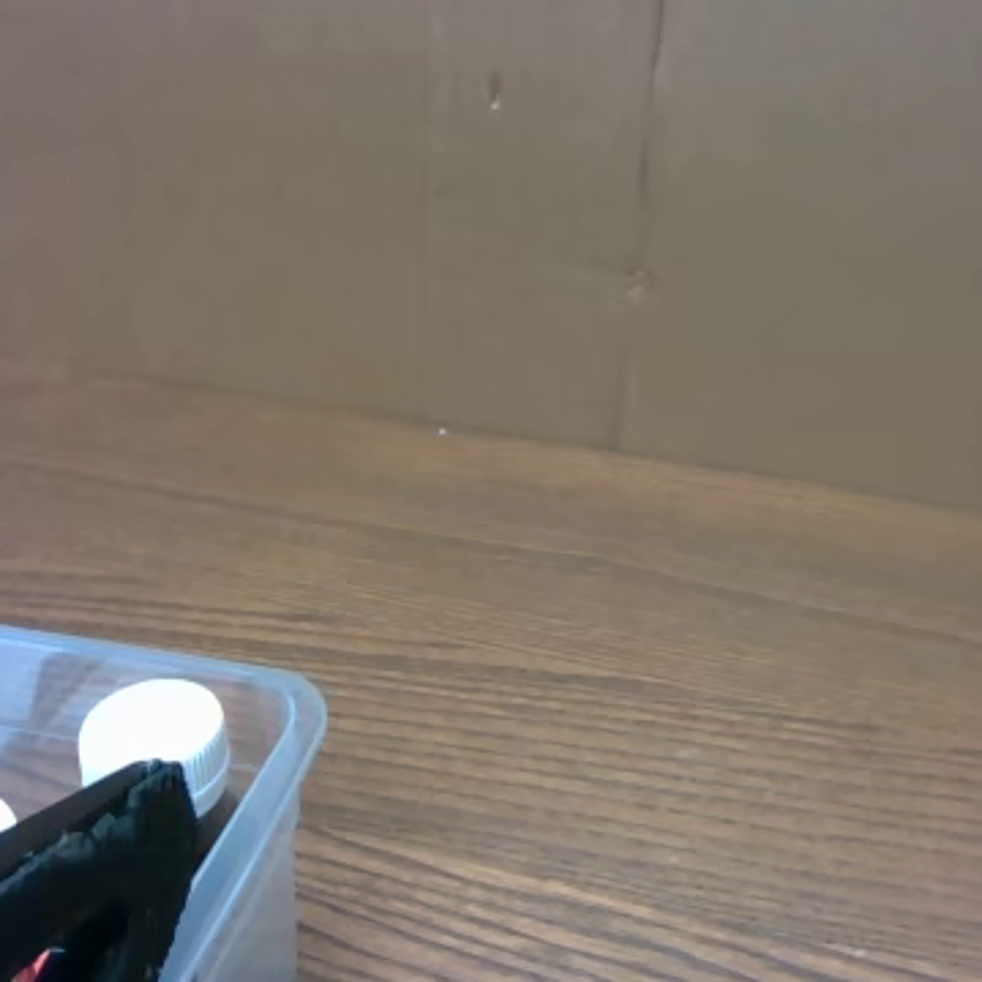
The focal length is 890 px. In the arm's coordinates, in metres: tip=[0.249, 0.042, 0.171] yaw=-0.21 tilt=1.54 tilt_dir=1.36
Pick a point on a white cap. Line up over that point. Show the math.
White cap: pixel (156, 721)
Spot straight below the gripper: below the picture
Offset right in the picture ~ -0.095 m
Offset up in the picture ~ 0.086 m
Picture right, in the arm's axes = (cos(yaw), sin(yaw)) = (cos(-0.21), sin(-0.21)) = (0.978, -0.208)
Picture up, in the arm's axes = (-sin(yaw), cos(yaw)) = (0.208, 0.978)
Move = offset right * picture right + offset up * picture up = -0.095 * (0.978, -0.208) + 0.086 * (0.208, 0.978) = (-0.075, 0.104) m
Goal = tip + move = (0.249, 0.042) + (-0.075, 0.104) = (0.174, 0.146) m
Distance to move = sqrt((-0.075)**2 + 0.104**2) = 0.128 m
Lined up before moving (within 0.02 m)? 0.128 >= 0.02, so no
